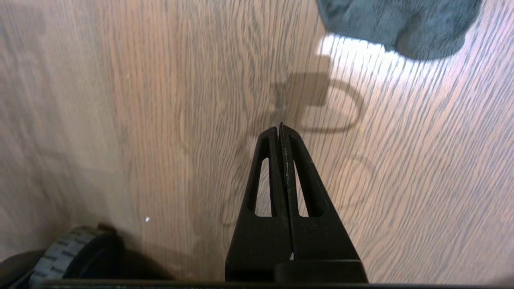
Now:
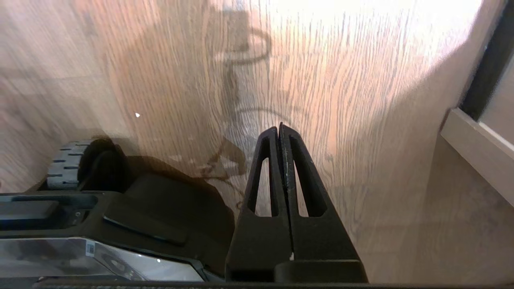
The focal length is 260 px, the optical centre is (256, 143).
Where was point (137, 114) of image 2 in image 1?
[147, 219]
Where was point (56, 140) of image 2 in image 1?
[65, 214]
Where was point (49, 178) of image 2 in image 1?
[33, 275]
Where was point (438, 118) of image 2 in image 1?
out of view
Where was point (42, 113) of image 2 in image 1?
[61, 189]
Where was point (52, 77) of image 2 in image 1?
[78, 165]
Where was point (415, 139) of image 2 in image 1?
out of view
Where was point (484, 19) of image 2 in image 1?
out of view
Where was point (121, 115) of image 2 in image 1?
[131, 214]
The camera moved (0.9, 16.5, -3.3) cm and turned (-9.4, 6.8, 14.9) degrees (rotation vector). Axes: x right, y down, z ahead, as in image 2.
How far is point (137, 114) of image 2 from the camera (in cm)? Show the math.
In image 1: (147, 219)
Lens distortion: small
With the camera's turn undone = (147, 219) rotated by (9.4, -6.8, -14.9) degrees = (133, 207)
Parallax in y = 207 - 114 = 93 px
Pixels from centre = 207 - 143 = 64 px
Depth = (focal length * move down - pixels from centre * move ahead) / parallax = (260 * 16.5 - 64 * (-3.3)) / 93 = (4290 - (-211.2)) / 93 = 4501.2 / 93 = 48.4 cm
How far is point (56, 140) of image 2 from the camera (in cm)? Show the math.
In image 1: (65, 214)
Lens distortion: small
With the camera's turn undone = (65, 214) rotated by (9.4, -6.8, -14.9) degrees = (45, 227)
Parallax in y = 227 - 140 = 87 px
Pixels from centre = 227 - 143 = 84 px
Depth = (focal length * move down - pixels from centre * move ahead) / parallax = (260 * 16.5 - 84 * (-3.3)) / 87 = (4290 - (-277.2)) / 87 = 4567.2 / 87 = 52.5 cm
